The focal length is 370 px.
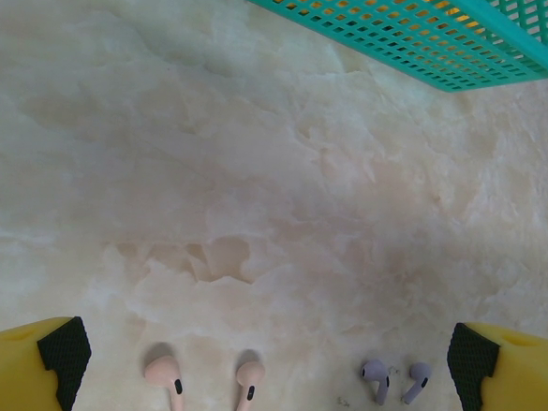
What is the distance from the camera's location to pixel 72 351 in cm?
8.7

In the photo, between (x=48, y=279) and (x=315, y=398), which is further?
(x=315, y=398)

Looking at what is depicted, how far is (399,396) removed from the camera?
275 mm

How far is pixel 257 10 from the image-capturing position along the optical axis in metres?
0.256

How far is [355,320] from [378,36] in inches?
8.15

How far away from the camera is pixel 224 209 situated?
0.219m

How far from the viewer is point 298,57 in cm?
27.0

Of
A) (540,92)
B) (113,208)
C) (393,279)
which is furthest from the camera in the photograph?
(540,92)

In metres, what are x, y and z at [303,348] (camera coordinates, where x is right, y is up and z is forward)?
(0.019, -0.091, 0.235)

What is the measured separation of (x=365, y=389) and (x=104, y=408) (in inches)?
6.77

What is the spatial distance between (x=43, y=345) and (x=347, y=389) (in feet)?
0.724

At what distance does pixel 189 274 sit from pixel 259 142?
0.312 feet

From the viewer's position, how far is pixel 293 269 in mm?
240

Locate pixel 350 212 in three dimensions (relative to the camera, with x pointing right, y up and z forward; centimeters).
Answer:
(5.7, -0.5, 27.6)

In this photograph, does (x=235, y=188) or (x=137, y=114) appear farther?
(x=235, y=188)

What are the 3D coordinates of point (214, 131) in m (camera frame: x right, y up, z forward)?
(-0.036, 0.045, 0.223)

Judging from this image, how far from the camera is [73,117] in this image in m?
0.181

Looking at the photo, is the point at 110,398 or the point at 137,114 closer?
the point at 110,398

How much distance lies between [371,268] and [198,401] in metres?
0.153

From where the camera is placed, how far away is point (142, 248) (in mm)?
190

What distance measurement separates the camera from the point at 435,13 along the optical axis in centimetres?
22.9

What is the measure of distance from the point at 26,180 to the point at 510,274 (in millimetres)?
434

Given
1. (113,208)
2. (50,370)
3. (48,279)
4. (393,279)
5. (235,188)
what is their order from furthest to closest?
(393,279)
(235,188)
(113,208)
(48,279)
(50,370)
